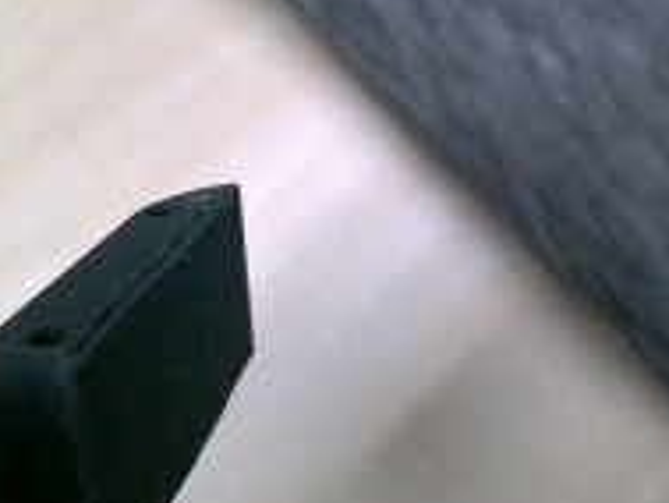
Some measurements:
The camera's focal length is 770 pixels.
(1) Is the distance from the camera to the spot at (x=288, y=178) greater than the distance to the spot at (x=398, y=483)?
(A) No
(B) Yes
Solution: B
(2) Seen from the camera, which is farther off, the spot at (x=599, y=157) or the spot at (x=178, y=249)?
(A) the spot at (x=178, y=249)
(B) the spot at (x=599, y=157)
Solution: B
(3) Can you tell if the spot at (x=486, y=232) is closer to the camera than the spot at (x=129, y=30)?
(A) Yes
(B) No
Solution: A
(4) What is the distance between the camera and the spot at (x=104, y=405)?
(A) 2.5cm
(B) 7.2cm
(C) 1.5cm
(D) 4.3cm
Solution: B
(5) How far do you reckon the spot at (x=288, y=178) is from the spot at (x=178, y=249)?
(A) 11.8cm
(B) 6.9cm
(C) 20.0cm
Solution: B
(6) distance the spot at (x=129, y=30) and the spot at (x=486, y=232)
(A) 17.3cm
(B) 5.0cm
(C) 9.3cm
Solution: C
